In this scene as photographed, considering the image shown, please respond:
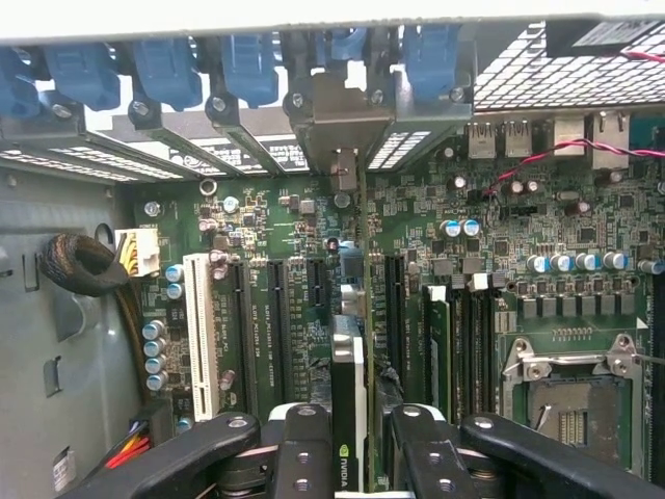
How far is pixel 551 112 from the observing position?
180 mm

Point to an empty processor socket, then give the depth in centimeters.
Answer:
(566, 404), 22.0 centimeters

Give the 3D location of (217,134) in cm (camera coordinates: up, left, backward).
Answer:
(3.6, 3.4, -12.1)

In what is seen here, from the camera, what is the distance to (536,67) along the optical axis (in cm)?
12.7

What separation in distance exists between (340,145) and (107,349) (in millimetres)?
154

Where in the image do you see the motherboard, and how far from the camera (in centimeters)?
(499, 281), 19.9 centimeters

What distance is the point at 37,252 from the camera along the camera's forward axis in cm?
15.6

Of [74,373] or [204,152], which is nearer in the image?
[204,152]

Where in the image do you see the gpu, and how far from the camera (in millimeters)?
[349, 390], 140 millimeters

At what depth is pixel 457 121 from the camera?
0.108 metres

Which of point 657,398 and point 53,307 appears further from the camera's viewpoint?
point 657,398

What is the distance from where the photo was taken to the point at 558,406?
0.723ft

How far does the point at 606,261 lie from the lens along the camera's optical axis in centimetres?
21.4

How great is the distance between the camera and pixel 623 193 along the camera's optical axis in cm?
21.4

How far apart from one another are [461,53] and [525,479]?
0.330 feet

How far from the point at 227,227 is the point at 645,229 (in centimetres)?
22.3

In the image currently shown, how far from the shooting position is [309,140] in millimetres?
128

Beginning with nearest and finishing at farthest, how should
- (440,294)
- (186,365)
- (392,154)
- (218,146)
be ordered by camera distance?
1. (218,146)
2. (392,154)
3. (440,294)
4. (186,365)

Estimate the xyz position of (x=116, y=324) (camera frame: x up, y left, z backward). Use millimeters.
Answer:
(-36, 110, -209)

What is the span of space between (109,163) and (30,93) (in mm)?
55
